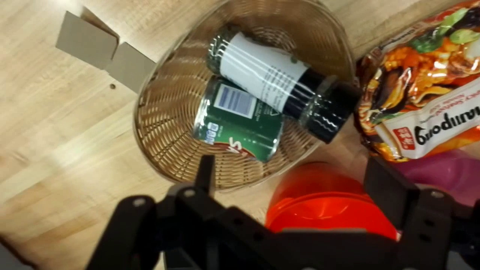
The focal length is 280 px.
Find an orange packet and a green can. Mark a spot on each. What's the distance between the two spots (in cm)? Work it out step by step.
Orange packet: at (423, 86), depth ≈ 23.5 cm
Green can: at (240, 122), depth ≈ 23.5 cm
Offset in the image plane ≈ 15.9 cm
Depth offset = 23.5 − 23.5 = 0.0 cm
Total distance = √(offset in the image plane² + depth offset²) = √(15.9² + 0.0²) = 15.9 cm
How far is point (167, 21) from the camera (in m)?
0.267
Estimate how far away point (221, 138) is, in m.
0.242
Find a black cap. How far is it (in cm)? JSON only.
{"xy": [332, 109], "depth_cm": 20.0}
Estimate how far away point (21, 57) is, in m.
0.299
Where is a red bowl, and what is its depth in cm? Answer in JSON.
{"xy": [326, 209], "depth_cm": 37.3}
